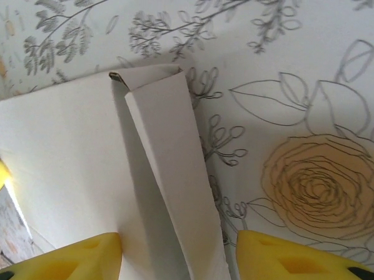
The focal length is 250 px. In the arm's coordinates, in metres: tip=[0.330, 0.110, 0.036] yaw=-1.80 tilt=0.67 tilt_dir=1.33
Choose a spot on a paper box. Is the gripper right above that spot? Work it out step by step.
Paper box: at (55, 162)
Spot straight below the gripper: (178, 242)
Gap right in the picture ~ -0.073 m
Gap up in the picture ~ 0.015 m
Picture right, in the arm's axes = (cos(yaw), sin(yaw)) = (cos(-1.80), sin(-1.80)) = (-0.227, -0.974)
Picture up, in the arm's axes = (-sin(yaw), cos(yaw)) = (0.974, -0.227)
Move = gap right * picture right + gap up * picture up = -0.073 * (-0.227, -0.974) + 0.015 * (0.974, -0.227) = (0.031, 0.068) m
Goal = tip + move = (0.330, 0.110) + (0.031, 0.068) = (0.361, 0.178) m
Distance to move = sqrt(0.031**2 + 0.068**2) = 0.075 m
Lined up (within 0.02 m)? 0.075 >= 0.02, so no
